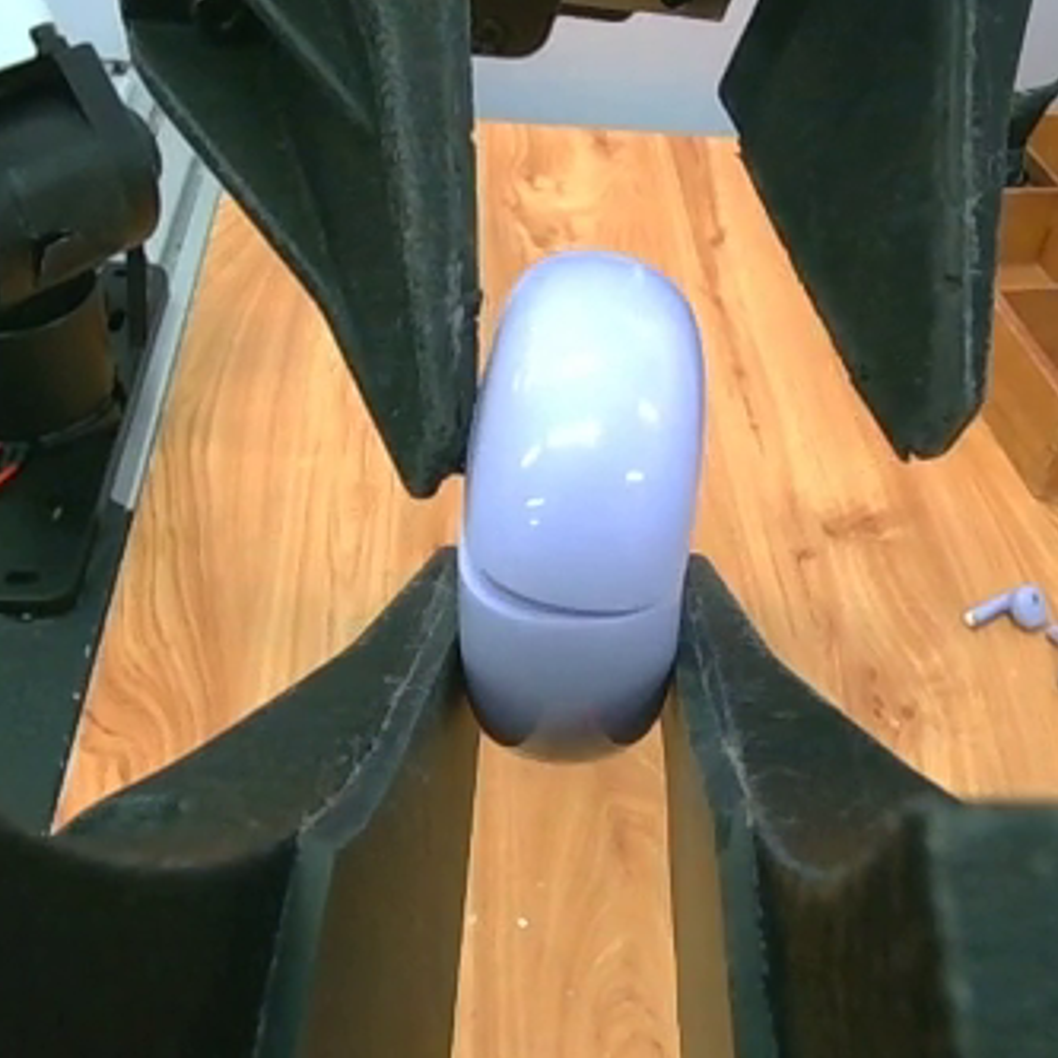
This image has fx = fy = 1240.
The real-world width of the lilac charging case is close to 0.8 inches.
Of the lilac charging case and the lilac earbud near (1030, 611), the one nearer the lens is the lilac charging case.
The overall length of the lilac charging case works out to 1.9 inches.
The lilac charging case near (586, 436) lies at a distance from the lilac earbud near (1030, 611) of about 16.1 inches.
